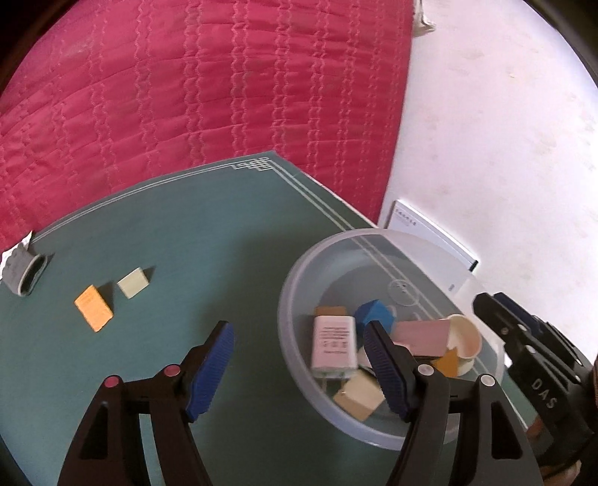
Let me know the depth of the point at [386, 423]. about 13.8 cm
Report the depth value at the point at [286, 152]. about 53.7 cm
Estimate the camera's range to the point at [294, 259]. about 25.8 cm
Say the depth of the point at [395, 408]. about 6.5 cm
What distance is the point at [280, 152] from the camera at? about 52.9 cm
Give me the direct distance from the point at [294, 259] to the point at [395, 408]. about 20.5 cm
From where this photo was taken, how far away is the point at [436, 139]? about 59.7 cm
